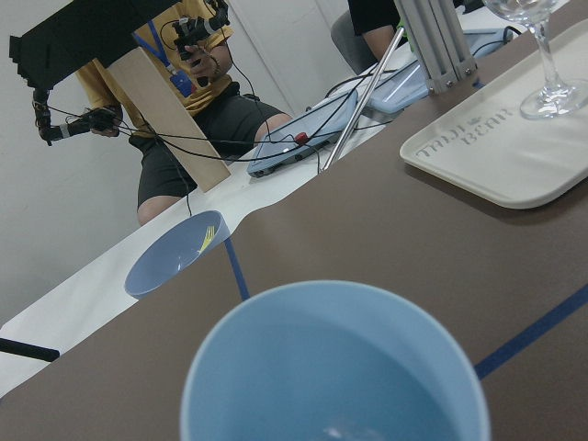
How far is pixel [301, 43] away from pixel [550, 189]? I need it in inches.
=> roughly 89.7 inches
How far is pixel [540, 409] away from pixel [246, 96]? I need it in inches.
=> roughly 55.2 inches
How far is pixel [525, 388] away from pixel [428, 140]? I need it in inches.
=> roughly 13.1 inches
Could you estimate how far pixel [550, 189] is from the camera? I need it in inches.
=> roughly 13.0 inches
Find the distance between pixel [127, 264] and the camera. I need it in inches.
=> roughly 42.2 inches
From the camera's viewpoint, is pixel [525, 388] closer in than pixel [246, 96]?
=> yep
